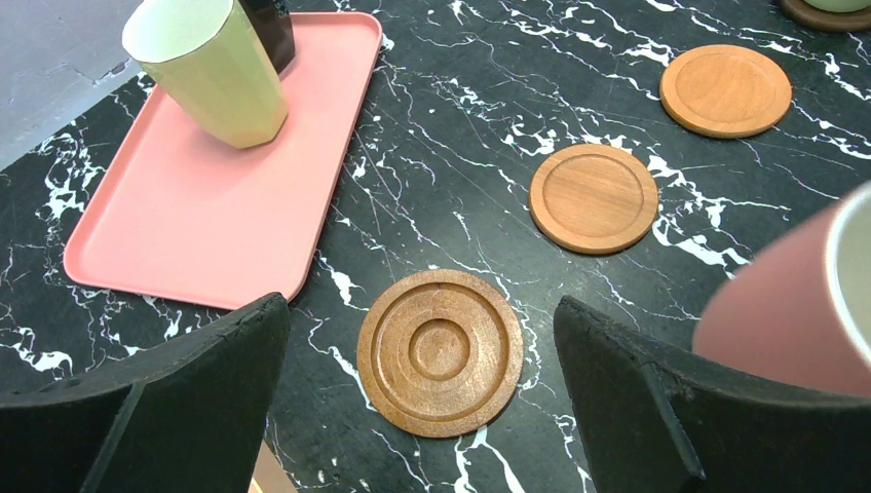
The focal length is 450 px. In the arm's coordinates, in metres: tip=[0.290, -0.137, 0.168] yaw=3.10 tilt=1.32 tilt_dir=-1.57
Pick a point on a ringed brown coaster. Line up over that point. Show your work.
Ringed brown coaster: pixel (440, 352)
Going straight down, the gripper lands at: (457, 378)
Offset right in the picture ≈ -0.012 m
Offset up in the picture ≈ 0.018 m
Picture right, in the arm's axes = (cos(yaw), sin(yaw)) = (cos(3.10), sin(3.10)) = (-0.999, 0.042)
Picture up, in the arm's axes = (-sin(yaw), cos(yaw)) = (-0.042, -0.999)
Move = offset right * picture right + offset up * picture up = -0.012 * (-0.999, 0.042) + 0.018 * (-0.042, -0.999) = (0.011, -0.018) m
New position = tip + move = (0.290, -0.137) + (0.011, -0.018) = (0.301, -0.155) m
Distance to move = sqrt(0.011^2 + (-0.018)^2) = 0.021 m
Lined up to begin with (within 0.02 m)? 0.021 >= 0.02, so no
